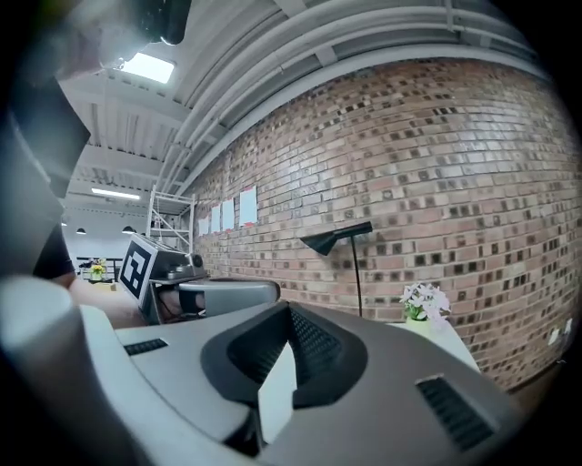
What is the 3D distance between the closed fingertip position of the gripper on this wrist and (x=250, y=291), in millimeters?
34

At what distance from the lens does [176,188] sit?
2624 mm

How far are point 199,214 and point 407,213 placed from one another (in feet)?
6.831

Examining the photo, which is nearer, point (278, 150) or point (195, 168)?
point (278, 150)

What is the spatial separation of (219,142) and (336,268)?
2017 mm

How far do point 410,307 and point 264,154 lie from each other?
128.4cm

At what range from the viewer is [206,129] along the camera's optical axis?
123.7cm

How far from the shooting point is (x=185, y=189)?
225.8cm

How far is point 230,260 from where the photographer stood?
1.147 metres

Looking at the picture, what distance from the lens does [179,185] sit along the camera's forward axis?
2424 millimetres

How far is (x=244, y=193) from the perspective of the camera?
109.8cm

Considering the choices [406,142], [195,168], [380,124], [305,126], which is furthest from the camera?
[195,168]

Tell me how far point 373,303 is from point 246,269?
865 millimetres

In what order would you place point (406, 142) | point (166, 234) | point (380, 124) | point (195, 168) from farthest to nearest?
point (195, 168) > point (166, 234) > point (380, 124) > point (406, 142)

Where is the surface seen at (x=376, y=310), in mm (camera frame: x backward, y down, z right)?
(-525, 364, 396)

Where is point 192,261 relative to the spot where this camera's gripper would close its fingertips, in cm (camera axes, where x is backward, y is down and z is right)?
(-4.6, -1.5, -11.9)

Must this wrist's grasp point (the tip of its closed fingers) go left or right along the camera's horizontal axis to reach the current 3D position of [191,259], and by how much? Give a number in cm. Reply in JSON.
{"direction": "left", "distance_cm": 12.0}

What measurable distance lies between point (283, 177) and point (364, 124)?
0.587 metres

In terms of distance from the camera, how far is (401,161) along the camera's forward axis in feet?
1.632

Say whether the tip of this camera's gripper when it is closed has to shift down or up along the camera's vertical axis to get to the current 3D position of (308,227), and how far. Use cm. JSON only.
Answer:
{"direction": "up", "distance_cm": 7.7}

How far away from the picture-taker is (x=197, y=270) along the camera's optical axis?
155 millimetres

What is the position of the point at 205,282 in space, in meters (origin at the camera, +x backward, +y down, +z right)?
(-0.123, 0.051, -0.086)

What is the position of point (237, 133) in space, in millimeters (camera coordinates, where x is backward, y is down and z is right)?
(-1278, -1101, -585)

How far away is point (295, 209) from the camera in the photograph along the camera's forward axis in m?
0.810

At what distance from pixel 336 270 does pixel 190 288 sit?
648mm

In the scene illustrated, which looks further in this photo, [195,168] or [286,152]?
[195,168]

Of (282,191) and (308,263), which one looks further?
(282,191)
